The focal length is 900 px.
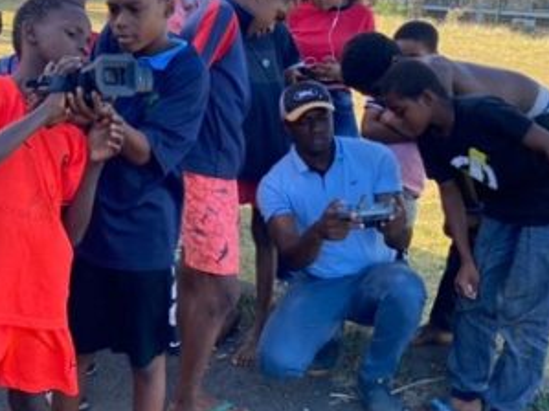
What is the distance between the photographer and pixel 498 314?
3.57m

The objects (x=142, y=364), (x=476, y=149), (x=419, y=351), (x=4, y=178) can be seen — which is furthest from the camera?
(x=419, y=351)

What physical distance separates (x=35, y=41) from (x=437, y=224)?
463 cm

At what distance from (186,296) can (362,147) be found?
3.40 feet

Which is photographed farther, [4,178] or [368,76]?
[368,76]

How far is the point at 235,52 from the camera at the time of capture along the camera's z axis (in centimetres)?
307

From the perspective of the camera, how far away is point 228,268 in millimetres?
3074

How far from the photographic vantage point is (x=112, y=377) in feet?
12.2

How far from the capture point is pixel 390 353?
359 centimetres

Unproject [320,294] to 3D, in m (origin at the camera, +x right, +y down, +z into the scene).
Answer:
(0.17, 0.35, 3.65)

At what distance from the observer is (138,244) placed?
263cm

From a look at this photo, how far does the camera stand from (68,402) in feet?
8.98

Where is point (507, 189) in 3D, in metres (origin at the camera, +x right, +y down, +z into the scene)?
(0.83, -0.06, 3.43)

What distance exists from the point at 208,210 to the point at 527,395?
1.37 metres

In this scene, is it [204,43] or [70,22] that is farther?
[204,43]

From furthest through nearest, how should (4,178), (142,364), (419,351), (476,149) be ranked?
1. (419,351)
2. (476,149)
3. (142,364)
4. (4,178)

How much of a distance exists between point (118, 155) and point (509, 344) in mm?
1727

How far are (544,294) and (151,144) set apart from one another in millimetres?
1663

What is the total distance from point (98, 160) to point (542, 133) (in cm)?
165

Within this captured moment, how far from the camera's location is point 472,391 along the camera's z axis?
144 inches

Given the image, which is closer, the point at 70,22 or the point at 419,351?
the point at 70,22

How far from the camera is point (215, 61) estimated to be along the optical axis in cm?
302

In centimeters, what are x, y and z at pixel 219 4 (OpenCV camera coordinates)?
(-18, -68, 300)
